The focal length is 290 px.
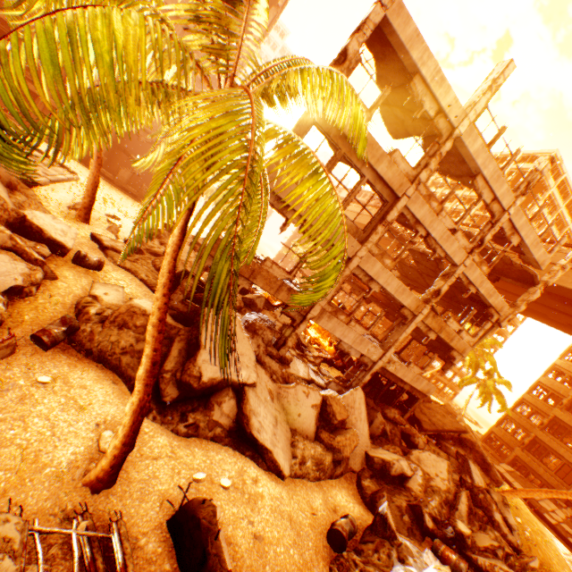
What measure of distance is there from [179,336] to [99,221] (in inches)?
403

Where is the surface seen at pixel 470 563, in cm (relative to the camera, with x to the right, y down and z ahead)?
(582, 876, 902)

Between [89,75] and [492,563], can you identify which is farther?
[492,563]

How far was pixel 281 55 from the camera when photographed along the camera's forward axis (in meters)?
67.8

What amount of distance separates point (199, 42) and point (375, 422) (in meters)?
14.4

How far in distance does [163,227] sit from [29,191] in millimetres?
12676

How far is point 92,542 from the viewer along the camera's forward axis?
4.25 meters

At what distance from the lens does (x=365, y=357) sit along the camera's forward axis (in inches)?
551

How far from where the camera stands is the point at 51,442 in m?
5.31

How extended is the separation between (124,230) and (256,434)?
13.6 metres

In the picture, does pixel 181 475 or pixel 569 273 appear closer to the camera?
pixel 181 475

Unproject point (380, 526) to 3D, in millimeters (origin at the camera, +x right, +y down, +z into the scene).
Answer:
(2627, 6711, 7969)

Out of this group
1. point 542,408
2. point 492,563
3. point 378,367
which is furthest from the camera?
point 542,408

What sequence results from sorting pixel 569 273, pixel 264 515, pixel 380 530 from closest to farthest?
1. pixel 264 515
2. pixel 380 530
3. pixel 569 273

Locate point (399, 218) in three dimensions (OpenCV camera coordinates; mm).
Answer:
(5562, -3320, 14070)

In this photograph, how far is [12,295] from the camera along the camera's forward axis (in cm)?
759

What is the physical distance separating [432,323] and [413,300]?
2.03 meters

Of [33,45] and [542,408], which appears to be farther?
[542,408]

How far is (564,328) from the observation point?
94.6 feet

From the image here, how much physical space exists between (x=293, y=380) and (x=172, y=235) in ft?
28.0

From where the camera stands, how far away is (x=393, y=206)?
441 inches

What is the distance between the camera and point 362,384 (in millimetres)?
14391

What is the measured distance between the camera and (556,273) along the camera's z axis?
16.4 m
